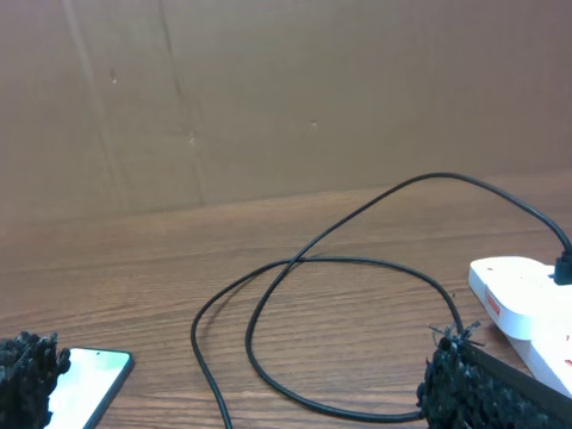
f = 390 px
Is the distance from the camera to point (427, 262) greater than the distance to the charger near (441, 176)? no
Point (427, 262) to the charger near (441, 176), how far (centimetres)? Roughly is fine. 24
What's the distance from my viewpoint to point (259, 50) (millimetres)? 550
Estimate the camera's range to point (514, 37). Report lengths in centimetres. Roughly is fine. 54
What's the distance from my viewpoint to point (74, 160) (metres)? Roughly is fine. 0.62
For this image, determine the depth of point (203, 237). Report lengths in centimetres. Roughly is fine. 55
